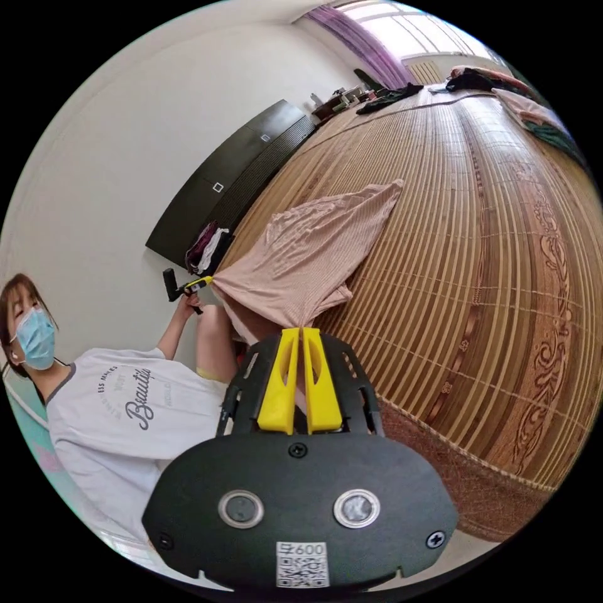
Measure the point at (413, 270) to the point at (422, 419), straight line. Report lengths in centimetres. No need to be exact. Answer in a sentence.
distance from the point at (413, 270) to the point at (422, 419) is roughly 19 cm
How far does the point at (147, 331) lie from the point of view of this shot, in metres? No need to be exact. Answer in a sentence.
From the lens, the point at (147, 331) is about 1.32 m away.
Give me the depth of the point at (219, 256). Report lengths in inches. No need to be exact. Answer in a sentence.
From the lens, the point at (219, 256) is about 40 in away.
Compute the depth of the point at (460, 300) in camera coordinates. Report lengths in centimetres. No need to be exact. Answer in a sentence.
In camera coordinates, the point at (460, 300) has a depth of 16 cm.
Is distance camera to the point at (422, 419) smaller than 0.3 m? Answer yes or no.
Yes
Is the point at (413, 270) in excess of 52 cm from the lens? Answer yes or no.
No
